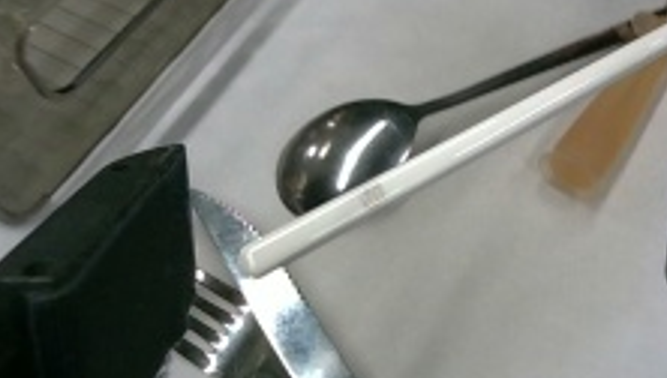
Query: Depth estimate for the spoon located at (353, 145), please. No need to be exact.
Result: 22 cm
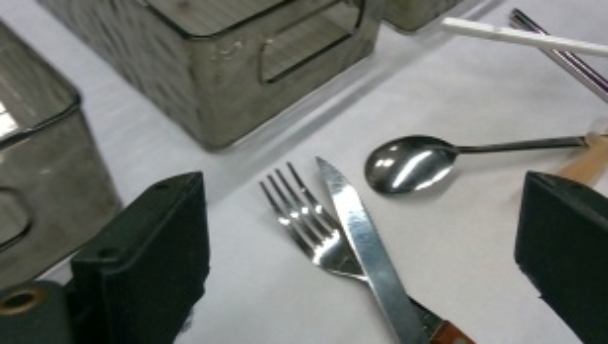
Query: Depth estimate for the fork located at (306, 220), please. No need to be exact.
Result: 22 cm
